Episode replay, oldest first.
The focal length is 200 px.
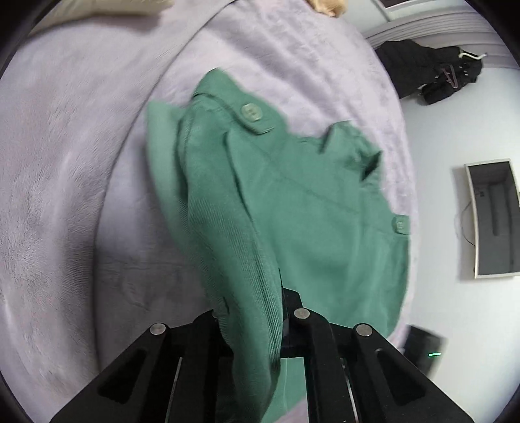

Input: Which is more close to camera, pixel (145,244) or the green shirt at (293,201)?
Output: pixel (145,244)
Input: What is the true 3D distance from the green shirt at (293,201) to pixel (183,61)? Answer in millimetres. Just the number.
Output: 204
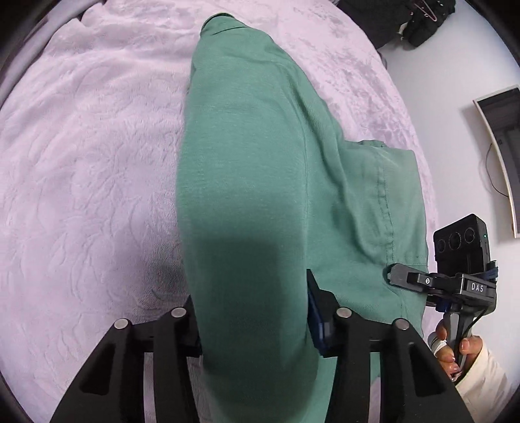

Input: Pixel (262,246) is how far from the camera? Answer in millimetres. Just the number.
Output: 81
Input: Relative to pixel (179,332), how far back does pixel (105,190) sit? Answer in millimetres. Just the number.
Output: 39
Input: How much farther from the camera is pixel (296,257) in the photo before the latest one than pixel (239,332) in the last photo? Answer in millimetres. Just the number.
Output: 131
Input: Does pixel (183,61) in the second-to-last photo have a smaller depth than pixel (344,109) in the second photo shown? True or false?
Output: true
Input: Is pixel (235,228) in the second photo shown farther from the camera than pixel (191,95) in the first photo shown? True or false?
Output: false
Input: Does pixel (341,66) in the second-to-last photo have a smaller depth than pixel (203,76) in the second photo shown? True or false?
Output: false
